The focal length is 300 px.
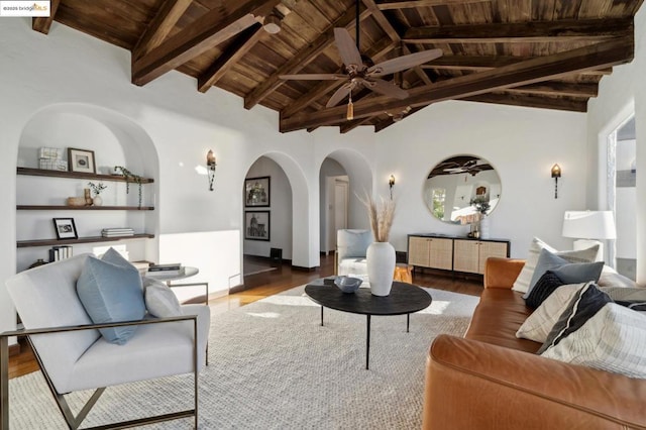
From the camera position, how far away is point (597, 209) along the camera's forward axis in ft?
13.3

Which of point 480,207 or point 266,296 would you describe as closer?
point 266,296

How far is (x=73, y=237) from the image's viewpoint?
3152mm

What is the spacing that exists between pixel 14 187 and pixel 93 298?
6.07ft

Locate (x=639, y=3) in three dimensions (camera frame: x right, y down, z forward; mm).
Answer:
(2671, -1785, 2559)

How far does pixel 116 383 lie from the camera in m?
1.54

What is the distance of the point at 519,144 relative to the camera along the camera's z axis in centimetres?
511

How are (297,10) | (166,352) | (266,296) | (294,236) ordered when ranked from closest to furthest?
1. (166,352)
2. (297,10)
3. (266,296)
4. (294,236)

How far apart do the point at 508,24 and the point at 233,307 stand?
438cm

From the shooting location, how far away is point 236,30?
97.8 inches

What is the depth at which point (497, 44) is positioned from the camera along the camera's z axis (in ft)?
12.1

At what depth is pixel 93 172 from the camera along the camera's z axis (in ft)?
11.0

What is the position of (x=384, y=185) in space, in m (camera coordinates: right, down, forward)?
(1.31, -0.64, 6.52)

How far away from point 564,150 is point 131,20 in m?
5.98

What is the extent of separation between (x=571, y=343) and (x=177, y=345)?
69.8 inches

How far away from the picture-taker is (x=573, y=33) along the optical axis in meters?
2.89

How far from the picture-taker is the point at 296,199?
5.89 meters

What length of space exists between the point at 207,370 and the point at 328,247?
5770 millimetres

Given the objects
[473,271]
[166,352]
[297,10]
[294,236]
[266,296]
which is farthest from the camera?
[294,236]

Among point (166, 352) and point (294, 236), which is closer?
point (166, 352)

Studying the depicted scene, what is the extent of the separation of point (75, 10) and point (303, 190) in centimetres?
381

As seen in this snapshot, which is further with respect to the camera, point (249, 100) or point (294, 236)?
point (294, 236)

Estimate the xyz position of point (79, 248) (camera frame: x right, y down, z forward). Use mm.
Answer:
(-2610, 362, 3246)
